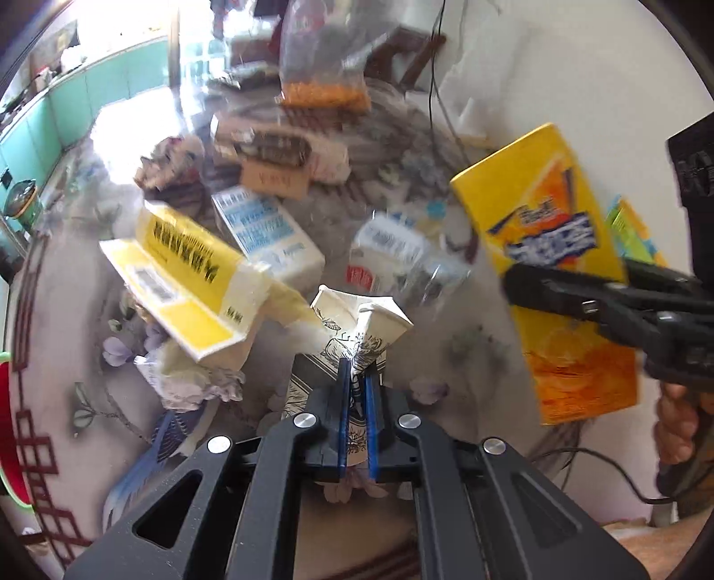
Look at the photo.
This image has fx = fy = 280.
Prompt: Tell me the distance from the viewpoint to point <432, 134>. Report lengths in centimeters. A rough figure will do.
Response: roughly 46cm

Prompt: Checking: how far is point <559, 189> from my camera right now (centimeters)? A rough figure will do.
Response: roughly 8cm

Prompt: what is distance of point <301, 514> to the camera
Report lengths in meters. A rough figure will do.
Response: roughly 0.15m

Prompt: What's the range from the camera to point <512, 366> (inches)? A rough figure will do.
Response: roughly 10in

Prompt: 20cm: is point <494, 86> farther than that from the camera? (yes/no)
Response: yes

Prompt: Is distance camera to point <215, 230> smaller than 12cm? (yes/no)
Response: no

